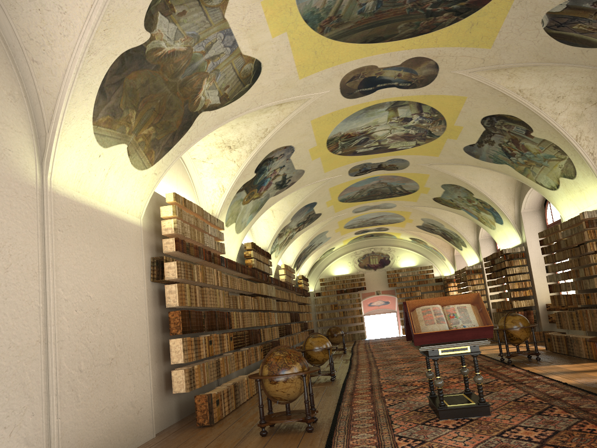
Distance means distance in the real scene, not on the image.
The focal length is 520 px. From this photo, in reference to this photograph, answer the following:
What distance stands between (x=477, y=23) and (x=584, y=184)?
22.5ft

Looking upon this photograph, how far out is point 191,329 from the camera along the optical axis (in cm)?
1081

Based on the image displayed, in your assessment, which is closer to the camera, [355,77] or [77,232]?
[77,232]

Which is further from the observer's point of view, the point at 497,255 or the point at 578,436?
the point at 497,255

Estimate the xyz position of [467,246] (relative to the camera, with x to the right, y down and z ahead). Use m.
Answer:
(9.84, 0.71, 30.13)

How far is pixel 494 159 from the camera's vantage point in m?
17.5

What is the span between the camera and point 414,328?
8386 millimetres

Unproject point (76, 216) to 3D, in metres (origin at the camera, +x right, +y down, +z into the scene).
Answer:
(-3.40, -0.27, 7.92)

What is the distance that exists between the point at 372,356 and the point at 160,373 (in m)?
13.0

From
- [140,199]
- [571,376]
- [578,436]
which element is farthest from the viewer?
[571,376]

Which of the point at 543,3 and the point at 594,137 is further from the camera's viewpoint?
the point at 594,137

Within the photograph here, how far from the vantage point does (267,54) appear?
1015 cm

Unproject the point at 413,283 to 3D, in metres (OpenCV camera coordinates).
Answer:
(8.44, 3.60, 38.10)

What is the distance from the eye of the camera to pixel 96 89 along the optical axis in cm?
759

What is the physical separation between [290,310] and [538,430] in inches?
772

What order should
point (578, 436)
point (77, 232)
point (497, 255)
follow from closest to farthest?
point (578, 436), point (77, 232), point (497, 255)

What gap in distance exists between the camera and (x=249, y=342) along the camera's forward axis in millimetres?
16129

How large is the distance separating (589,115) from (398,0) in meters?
6.83

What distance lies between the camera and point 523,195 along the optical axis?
2083 centimetres

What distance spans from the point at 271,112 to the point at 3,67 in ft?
23.1

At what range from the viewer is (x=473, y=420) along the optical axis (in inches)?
316

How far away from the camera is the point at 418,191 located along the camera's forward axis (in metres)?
24.5

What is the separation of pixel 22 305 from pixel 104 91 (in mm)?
3335
